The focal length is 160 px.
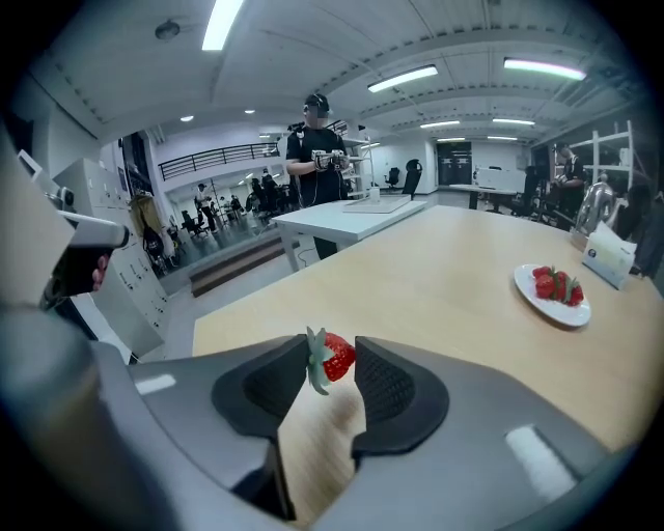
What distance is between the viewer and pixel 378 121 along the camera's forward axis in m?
3.81

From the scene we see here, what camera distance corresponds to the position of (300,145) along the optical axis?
1.05 meters

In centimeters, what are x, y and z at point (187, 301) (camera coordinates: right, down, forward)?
(-199.3, 56.0, 167.3)

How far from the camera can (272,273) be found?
1.98 m

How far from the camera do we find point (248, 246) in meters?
2.46

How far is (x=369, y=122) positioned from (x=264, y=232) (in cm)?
457.0

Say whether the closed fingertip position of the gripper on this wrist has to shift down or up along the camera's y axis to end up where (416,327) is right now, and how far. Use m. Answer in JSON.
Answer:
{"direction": "down", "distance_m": 0.025}

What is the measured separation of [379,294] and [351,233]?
28.8cm

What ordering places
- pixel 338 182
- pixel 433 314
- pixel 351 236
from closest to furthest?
pixel 433 314 → pixel 351 236 → pixel 338 182

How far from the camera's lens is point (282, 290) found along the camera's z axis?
0.27 m

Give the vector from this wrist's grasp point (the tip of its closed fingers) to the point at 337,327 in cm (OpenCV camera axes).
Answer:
(1.4, 3.0, 8.0)

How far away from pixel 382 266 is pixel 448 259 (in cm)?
13.4

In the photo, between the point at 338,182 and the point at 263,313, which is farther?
the point at 338,182

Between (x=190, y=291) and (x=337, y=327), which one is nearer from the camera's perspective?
(x=337, y=327)

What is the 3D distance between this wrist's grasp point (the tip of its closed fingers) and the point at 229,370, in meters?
0.07

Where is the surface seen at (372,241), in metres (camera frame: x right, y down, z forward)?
(0.108, -0.052, 0.405)

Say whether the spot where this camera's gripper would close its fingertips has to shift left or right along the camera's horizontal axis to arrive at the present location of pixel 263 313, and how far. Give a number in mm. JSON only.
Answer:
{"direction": "left", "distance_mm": 101}

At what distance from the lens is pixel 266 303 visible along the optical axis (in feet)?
0.81

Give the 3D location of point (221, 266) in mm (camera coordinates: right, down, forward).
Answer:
(-1727, 83, 2160)

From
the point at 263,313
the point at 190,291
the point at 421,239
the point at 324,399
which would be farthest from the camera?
the point at 190,291

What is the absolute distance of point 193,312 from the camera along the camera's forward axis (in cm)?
145.7

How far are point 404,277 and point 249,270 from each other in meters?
2.35

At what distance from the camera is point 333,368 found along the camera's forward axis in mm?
91

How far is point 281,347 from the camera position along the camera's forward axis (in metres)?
0.08

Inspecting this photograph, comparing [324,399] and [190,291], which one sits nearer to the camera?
[324,399]

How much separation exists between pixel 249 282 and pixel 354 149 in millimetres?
4062

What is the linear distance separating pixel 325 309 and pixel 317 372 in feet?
0.42
